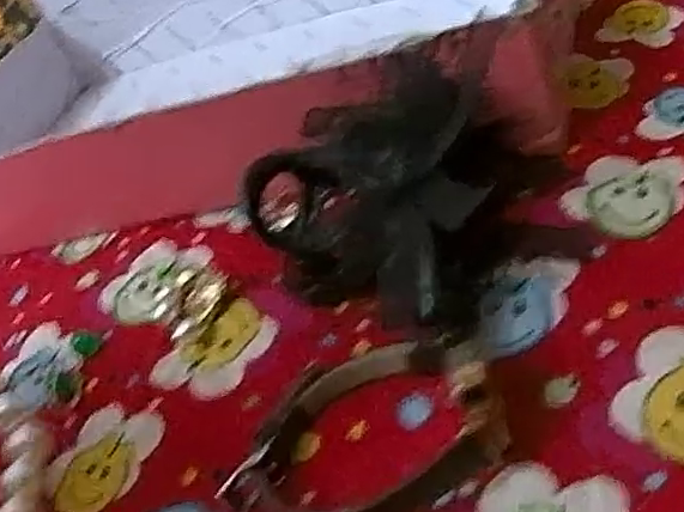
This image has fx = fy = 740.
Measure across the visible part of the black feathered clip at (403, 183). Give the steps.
Physical size ≈ 6.8 cm
Endpoints: (356, 104), (477, 305)
Apparent size = √((477 - 356)² + (305 - 104)²) = 235 px
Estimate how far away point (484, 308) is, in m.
0.203
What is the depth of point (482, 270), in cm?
21.2
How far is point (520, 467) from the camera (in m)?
0.167
